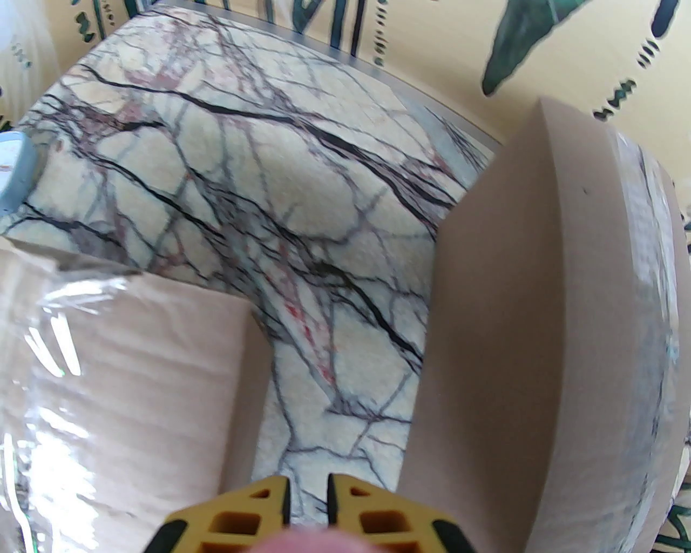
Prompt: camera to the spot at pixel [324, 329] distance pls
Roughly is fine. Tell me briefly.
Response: About 262 millimeters.

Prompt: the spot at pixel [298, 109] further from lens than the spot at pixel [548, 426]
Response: yes

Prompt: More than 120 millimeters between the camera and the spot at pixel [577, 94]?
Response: yes

